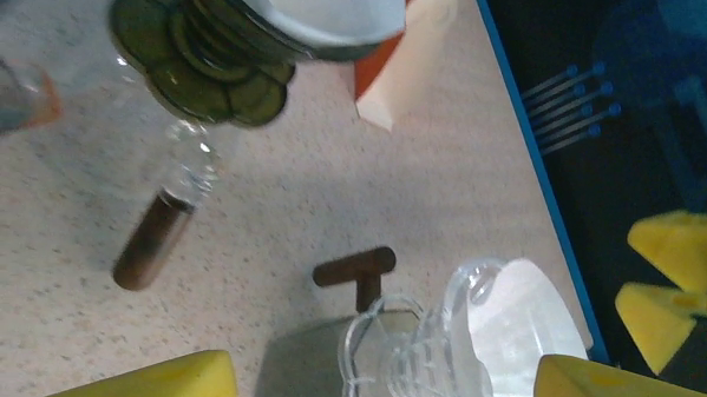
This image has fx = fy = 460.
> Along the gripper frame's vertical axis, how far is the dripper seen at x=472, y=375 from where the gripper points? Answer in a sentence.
It's 0.073m down.
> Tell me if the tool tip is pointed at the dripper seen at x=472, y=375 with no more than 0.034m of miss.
no
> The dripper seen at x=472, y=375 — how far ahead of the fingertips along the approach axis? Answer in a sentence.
It's 0.069m.
